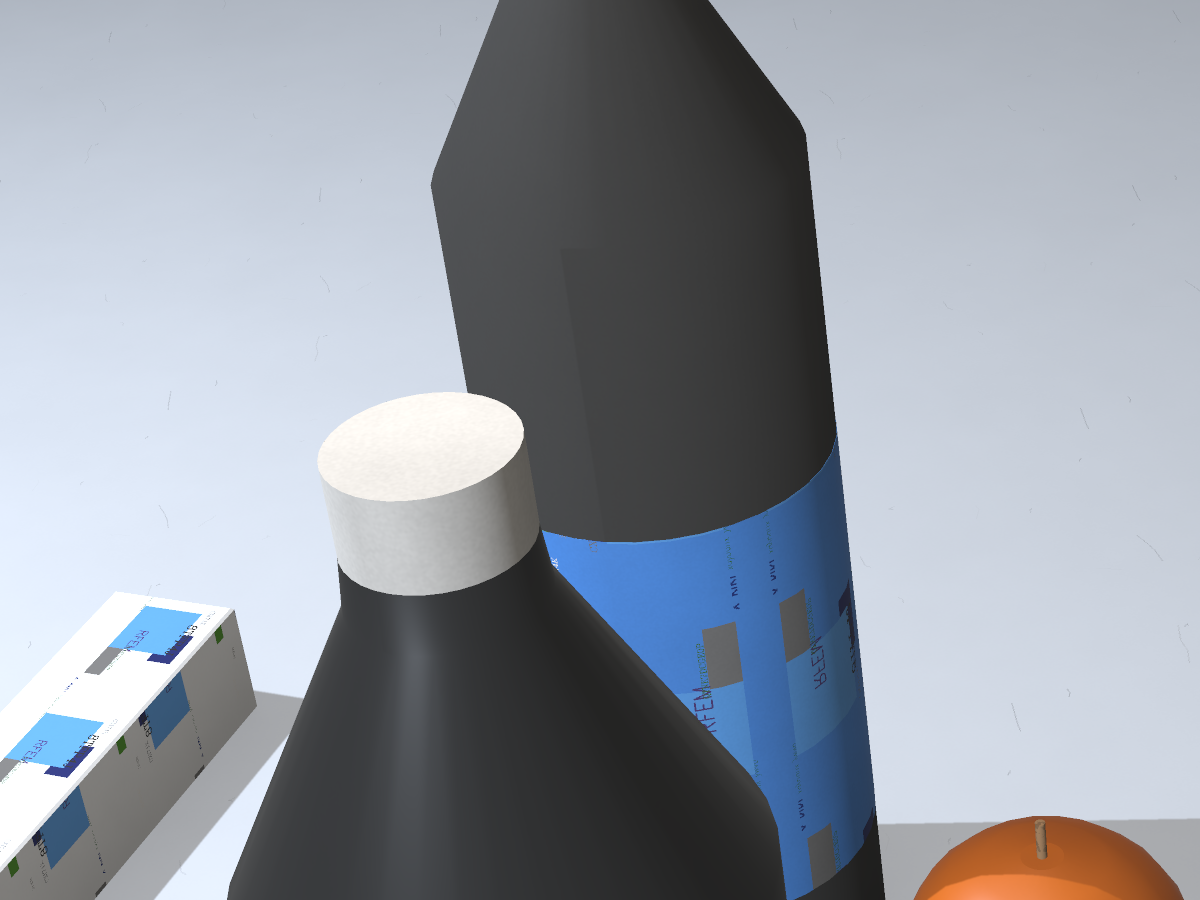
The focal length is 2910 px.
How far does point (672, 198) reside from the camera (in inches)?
25.17

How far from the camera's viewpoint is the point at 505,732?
0.418 m

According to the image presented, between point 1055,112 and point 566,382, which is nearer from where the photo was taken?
point 566,382

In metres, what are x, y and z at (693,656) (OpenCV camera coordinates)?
(0.022, 0.049, 0.695)

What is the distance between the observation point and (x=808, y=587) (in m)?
0.702

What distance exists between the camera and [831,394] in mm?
701

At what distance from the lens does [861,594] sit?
92.4 centimetres

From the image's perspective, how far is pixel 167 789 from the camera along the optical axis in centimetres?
87.0

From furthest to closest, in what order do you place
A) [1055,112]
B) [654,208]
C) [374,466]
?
[1055,112]
[654,208]
[374,466]

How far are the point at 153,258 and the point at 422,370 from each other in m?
0.171

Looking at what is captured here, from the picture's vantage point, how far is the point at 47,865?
81.7 cm

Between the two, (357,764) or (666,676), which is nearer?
(357,764)

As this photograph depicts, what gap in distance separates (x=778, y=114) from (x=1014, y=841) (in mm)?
187

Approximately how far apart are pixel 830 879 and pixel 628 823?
32.9 cm

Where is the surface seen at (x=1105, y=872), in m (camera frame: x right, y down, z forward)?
(0.121, 0.101, 0.694)

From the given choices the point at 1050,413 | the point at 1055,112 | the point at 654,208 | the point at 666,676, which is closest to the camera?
the point at 654,208

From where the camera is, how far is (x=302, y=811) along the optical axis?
0.432 metres

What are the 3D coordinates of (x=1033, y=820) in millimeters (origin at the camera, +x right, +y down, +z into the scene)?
(107, 91, 717)

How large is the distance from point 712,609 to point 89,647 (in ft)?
0.881

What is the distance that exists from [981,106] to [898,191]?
8.2cm

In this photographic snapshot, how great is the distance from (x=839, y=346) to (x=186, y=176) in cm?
34.7

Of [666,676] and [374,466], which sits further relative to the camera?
[666,676]

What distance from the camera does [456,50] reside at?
135.0 cm
